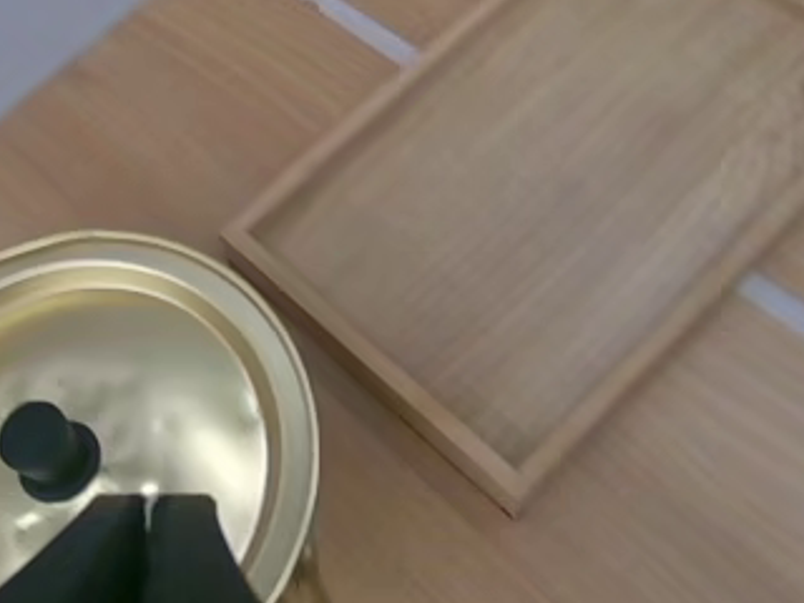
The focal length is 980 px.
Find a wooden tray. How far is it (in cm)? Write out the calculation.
Location: (521, 222)
Opposite edges: (460, 22), (732, 283)
Size in the image = sqrt((732 - 460)^2 + (283 - 22)^2) = 377 px
True size ≈ 15.9 cm
Distance from the camera = focal length * true size / size in the image = 980 * 15.9 / 377 = 41.3 cm
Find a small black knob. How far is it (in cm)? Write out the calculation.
Location: (46, 448)
Opposite edges: (21, 476), (75, 423)
Size in the image = sqrt((75 - 21)^2 + (476 - 423)^2) = 76 px
True size ≈ 2.2 cm
Distance from the camera = focal length * true size / size in the image = 980 * 2.2 / 76 = 28.4 cm
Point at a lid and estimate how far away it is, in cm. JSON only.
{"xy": [74, 368], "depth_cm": 33.1}
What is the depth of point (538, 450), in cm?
34.1
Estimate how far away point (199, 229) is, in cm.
43.4
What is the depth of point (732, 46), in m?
0.417
